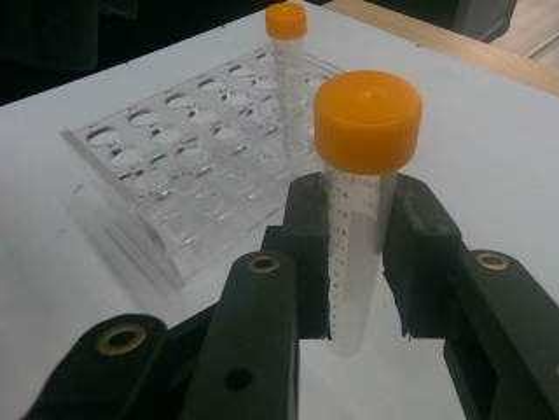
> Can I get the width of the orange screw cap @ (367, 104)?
0.7 inches
